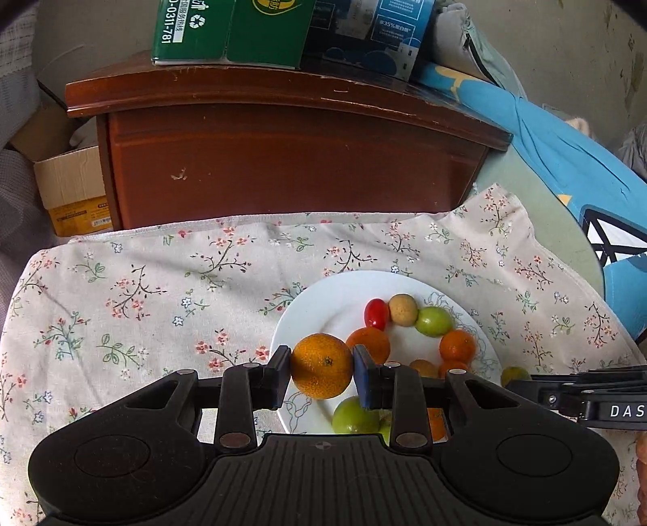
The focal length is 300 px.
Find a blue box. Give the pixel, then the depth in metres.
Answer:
[371, 36], 0.364 metres

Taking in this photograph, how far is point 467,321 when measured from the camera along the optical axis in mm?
269

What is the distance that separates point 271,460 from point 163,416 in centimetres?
3.2

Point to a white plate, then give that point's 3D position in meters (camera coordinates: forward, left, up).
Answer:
(336, 297), at (0.256, -0.010, -0.016)

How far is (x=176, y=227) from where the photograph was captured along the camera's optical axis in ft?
0.88

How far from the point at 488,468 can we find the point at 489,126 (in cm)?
37.5

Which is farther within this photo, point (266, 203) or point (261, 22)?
point (266, 203)

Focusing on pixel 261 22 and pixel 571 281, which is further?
pixel 571 281

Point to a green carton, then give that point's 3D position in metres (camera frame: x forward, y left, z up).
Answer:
(226, 32), at (0.152, 0.069, 0.174)

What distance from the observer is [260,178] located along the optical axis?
270 mm

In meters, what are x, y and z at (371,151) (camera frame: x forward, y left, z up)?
(0.290, -0.049, 0.131)

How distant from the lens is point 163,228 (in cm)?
26.0

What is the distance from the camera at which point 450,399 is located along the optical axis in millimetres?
84

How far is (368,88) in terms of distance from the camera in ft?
0.72

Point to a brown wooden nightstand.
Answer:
(283, 162)

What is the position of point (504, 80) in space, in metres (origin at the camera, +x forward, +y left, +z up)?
(0.342, -0.289, 0.319)

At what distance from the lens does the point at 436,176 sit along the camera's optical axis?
1.151 ft

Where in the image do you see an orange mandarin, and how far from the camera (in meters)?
(321,360), 0.134 meters

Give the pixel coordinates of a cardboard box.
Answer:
(68, 186)

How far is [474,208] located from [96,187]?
50.8 cm

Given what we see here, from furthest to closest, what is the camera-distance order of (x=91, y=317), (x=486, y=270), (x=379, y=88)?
(x=486, y=270) > (x=379, y=88) > (x=91, y=317)

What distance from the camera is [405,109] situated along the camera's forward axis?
24.7 cm

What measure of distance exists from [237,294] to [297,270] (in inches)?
2.51
